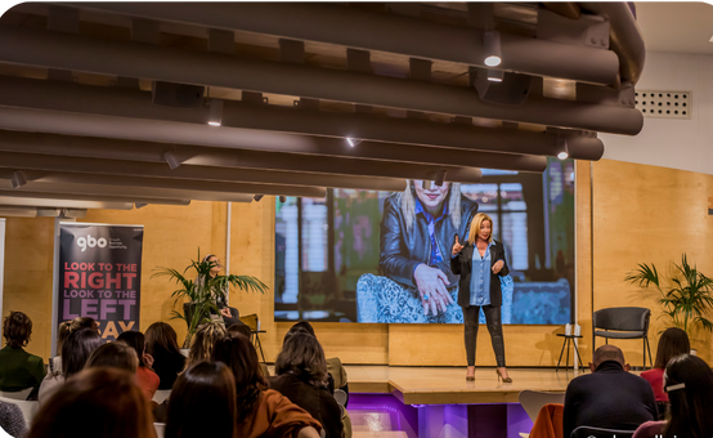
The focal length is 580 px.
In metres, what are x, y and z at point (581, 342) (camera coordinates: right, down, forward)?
(2.99, 1.64, 7.78)

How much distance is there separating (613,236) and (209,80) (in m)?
6.93

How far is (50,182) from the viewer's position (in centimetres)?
491

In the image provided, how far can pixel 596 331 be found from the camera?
741cm

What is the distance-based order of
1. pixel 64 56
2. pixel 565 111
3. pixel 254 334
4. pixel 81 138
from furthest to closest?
pixel 254 334, pixel 81 138, pixel 565 111, pixel 64 56

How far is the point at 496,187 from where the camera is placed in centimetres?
796

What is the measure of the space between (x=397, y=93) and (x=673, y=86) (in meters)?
6.83

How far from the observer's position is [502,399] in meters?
5.85

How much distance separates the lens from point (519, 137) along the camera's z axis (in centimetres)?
372

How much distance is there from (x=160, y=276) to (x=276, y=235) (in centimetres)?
168

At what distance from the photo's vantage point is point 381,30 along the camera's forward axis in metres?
2.13

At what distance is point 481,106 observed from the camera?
2.89 metres

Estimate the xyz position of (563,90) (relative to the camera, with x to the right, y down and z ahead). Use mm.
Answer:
(1109, -688, 3146)

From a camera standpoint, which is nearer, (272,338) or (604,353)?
(604,353)

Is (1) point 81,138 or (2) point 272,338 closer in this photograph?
(1) point 81,138

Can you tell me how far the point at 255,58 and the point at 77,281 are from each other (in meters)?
5.09

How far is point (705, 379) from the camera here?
226cm

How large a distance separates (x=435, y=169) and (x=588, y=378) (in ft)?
7.00

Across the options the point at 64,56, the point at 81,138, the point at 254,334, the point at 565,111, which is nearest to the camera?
the point at 64,56

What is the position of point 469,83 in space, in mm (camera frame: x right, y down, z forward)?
(570, -687, 2961)

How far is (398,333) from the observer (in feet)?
25.8

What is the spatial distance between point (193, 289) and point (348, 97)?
476 cm

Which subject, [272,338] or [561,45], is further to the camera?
[272,338]
